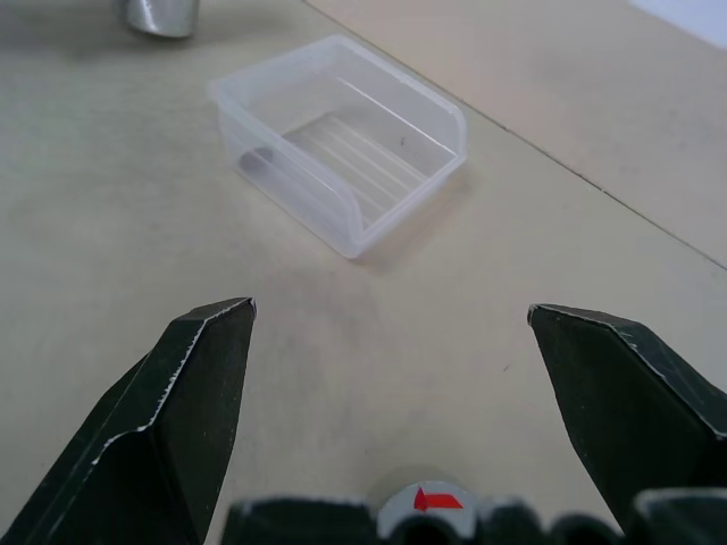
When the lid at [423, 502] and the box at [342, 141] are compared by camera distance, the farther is the box.
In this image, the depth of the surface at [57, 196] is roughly 21.3 centimeters.
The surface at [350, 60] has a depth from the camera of 27.2 centimeters.
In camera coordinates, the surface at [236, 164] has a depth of 25.1 centimeters.
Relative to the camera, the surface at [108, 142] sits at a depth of 24.2 centimeters.
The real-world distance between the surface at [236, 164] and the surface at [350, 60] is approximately 9.6 centimeters.
